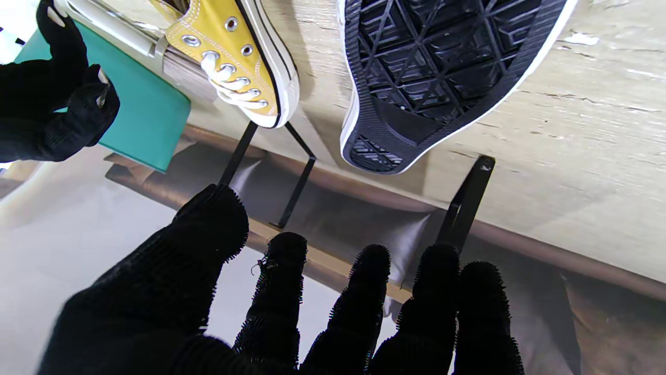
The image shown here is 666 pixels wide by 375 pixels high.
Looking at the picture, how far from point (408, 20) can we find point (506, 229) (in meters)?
0.433

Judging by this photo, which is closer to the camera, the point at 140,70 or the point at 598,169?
the point at 598,169

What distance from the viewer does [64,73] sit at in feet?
0.654

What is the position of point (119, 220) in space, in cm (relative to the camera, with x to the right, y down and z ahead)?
(-52.1, 5.4, 71.6)

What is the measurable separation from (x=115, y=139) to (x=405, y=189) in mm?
489

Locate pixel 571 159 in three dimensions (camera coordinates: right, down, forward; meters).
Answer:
(0.197, -0.032, 0.225)

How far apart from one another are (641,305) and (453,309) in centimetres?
49.1

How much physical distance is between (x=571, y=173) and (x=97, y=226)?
0.933 meters

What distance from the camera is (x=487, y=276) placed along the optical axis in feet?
0.341

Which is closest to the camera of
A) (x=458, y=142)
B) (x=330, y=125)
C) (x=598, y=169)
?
(x=598, y=169)

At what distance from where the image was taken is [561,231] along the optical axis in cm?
36.6

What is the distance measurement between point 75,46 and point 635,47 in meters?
0.329

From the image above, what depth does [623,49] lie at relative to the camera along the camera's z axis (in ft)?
0.431

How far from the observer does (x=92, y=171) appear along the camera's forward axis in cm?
76.6

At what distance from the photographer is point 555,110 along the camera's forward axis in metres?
0.186

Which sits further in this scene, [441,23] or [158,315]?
[441,23]

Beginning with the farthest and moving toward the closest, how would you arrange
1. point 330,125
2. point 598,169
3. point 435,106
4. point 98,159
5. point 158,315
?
point 98,159 > point 330,125 > point 598,169 > point 435,106 > point 158,315

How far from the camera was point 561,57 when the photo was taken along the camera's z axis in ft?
0.489

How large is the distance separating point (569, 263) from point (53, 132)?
1.989 feet

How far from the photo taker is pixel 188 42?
0.189m

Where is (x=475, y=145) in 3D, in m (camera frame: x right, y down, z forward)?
(0.142, -0.051, 0.270)

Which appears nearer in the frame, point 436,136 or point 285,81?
point 436,136

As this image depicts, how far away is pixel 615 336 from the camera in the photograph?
1.254 feet
